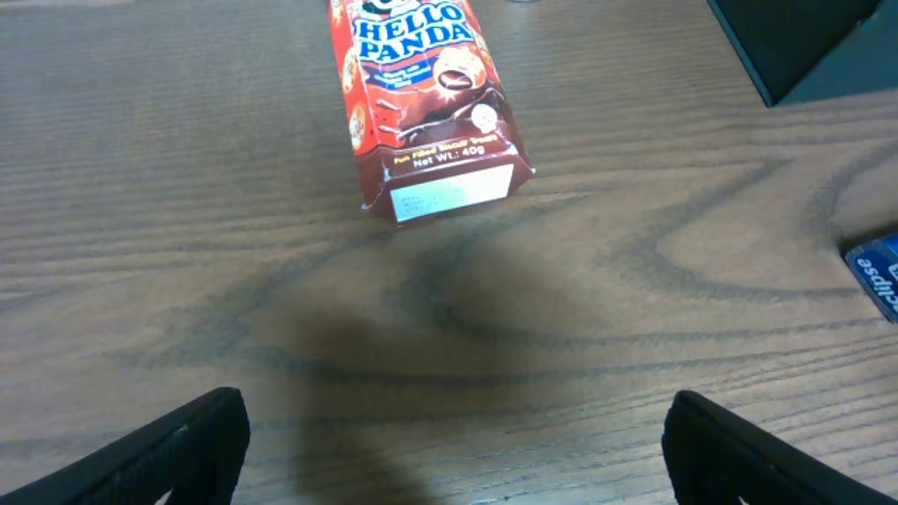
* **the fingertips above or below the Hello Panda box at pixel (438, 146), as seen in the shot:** Below
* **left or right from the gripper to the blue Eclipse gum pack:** Right
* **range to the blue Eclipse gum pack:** 215 mm
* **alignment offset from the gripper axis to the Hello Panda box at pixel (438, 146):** Left 5 mm; up 27 mm
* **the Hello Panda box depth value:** 192 mm
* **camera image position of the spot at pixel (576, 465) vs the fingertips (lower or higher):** Lower
